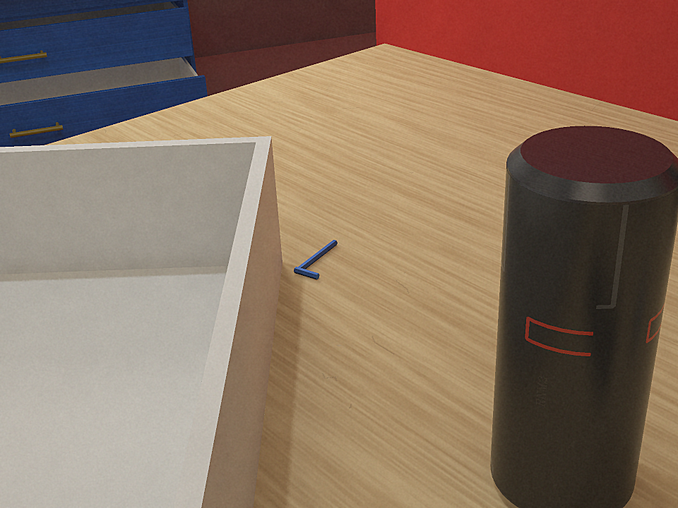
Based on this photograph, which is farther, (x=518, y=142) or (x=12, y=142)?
(x=12, y=142)

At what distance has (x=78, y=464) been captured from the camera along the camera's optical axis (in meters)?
0.348

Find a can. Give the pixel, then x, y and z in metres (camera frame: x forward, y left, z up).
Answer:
[580, 312], at (0.266, -0.073, -0.018)

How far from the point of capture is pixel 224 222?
468 mm

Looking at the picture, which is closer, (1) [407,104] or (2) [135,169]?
(2) [135,169]

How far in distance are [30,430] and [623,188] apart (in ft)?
0.849

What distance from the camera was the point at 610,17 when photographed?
65.7cm

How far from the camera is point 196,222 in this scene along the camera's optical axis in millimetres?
468

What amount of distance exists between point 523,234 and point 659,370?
0.524 feet

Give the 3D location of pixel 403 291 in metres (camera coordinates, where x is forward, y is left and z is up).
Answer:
(0.456, -0.034, -0.019)

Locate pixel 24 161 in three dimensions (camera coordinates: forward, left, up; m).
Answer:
(0.451, 0.162, 0.047)

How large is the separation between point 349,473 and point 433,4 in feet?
1.804

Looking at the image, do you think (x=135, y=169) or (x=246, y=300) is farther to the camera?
(x=135, y=169)

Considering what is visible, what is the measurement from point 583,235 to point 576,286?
0.018 m

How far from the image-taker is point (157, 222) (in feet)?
1.535

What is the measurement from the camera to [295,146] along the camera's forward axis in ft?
2.083

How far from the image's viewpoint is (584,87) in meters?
0.697

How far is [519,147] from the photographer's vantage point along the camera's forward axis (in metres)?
0.276
